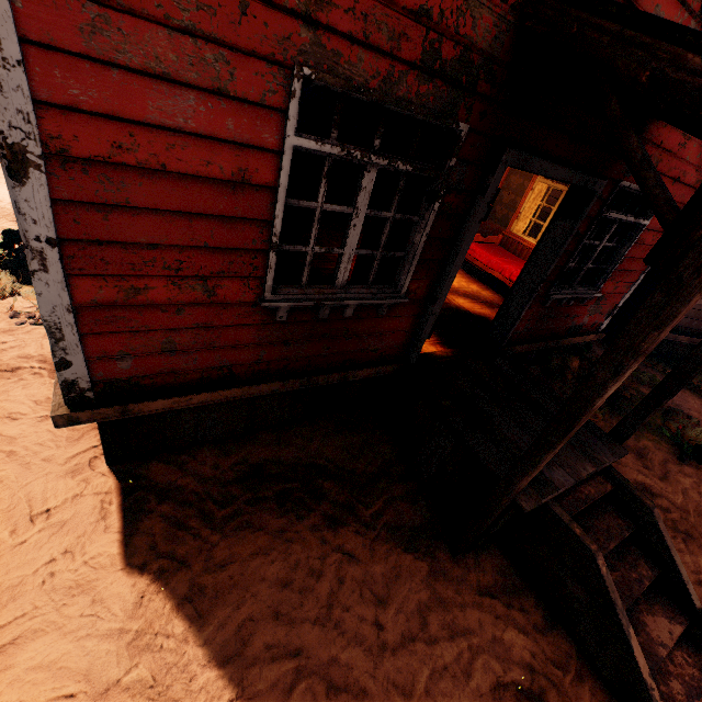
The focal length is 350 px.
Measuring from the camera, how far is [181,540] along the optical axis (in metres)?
2.89

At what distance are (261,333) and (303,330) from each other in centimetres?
39

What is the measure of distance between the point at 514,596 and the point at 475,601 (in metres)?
0.41

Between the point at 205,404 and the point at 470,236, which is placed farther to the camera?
the point at 470,236

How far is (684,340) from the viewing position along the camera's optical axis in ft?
25.3

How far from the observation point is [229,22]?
5.62ft

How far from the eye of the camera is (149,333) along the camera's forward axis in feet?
8.25

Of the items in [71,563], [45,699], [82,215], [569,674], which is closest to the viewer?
[82,215]

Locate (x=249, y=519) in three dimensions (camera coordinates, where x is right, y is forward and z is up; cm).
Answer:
(-92, 319, -153)

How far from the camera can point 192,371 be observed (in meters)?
2.87

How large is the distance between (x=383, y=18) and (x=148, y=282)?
2110mm

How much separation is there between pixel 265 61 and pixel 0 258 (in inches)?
219

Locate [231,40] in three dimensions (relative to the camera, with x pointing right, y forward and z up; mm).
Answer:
(-593, 1750, 1550)

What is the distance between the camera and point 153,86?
1.73 meters

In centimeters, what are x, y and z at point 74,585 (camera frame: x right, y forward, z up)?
(-197, 249, -166)

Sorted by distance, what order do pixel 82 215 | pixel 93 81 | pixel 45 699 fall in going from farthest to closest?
pixel 45 699, pixel 82 215, pixel 93 81

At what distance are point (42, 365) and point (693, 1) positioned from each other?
712cm

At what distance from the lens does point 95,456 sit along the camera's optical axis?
3.27 metres

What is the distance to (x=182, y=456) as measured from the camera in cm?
347

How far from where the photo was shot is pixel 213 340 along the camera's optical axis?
2.79 meters

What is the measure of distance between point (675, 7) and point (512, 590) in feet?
17.2

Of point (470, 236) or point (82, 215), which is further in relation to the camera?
point (470, 236)

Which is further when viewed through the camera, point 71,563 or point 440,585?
point 440,585
